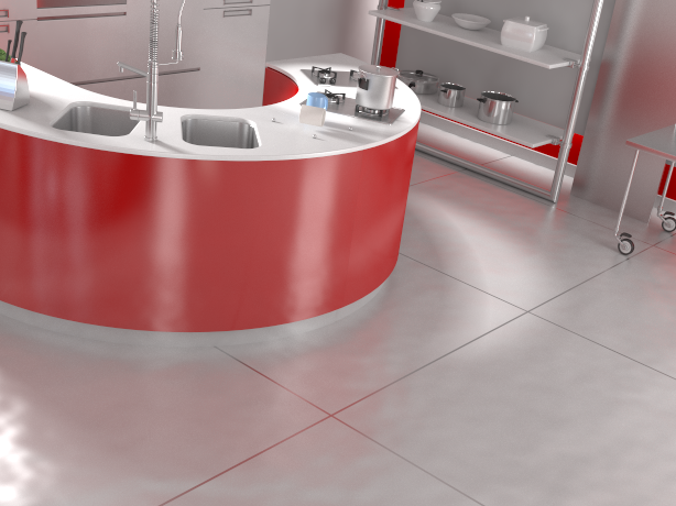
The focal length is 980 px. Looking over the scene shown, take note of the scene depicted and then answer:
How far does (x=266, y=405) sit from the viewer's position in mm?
3881

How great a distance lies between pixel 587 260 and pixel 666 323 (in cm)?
78

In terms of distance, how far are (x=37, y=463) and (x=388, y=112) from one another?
7.49 ft

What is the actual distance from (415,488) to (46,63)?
3541 mm

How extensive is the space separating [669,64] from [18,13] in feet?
12.5

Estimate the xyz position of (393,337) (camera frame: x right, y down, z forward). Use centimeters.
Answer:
(26, 39, 452)

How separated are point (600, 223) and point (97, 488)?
13.1 feet

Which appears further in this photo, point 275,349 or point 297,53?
point 297,53

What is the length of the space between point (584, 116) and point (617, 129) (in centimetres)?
30

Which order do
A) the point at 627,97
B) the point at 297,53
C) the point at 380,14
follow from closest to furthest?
the point at 627,97 < the point at 380,14 < the point at 297,53

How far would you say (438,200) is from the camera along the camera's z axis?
6.26m

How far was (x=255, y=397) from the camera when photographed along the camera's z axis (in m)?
3.92

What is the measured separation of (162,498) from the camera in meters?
3.29

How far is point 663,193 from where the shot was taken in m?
6.18

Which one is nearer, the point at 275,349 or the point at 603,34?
the point at 275,349

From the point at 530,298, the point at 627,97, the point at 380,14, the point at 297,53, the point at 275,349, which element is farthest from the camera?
the point at 297,53

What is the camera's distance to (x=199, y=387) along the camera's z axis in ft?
12.9

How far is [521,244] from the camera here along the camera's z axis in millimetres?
5746

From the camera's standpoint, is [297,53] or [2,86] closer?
[2,86]

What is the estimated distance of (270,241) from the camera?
410 cm

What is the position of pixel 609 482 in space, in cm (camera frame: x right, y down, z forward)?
(104, 88, 365)

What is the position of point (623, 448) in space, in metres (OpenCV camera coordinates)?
(1.16, 0.79, 3.87)

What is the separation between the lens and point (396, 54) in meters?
7.88
